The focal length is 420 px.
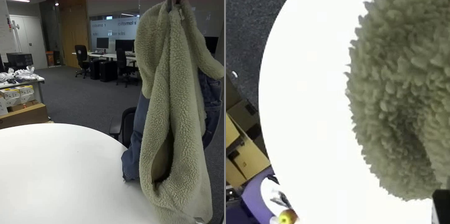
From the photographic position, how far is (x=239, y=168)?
244.3 centimetres

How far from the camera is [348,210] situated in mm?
1200

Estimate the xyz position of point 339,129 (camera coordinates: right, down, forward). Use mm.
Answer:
(4, 45, 1067)

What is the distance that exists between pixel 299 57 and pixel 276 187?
29.51 inches

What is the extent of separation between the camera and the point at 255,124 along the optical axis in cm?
232.6

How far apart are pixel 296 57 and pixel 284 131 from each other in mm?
235

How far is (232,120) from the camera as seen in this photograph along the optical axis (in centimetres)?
225.2

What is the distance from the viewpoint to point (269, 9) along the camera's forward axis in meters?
1.961

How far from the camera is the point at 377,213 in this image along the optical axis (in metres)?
1.142

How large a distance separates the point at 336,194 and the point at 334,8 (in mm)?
527

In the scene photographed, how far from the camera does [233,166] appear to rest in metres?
2.471

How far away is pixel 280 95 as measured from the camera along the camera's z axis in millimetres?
1114

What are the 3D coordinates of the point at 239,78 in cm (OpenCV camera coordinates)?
(-49.8, -16.7, 228.7)

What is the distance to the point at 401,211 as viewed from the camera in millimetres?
1091

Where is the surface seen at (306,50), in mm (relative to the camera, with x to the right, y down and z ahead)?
(-68, -137, 1002)
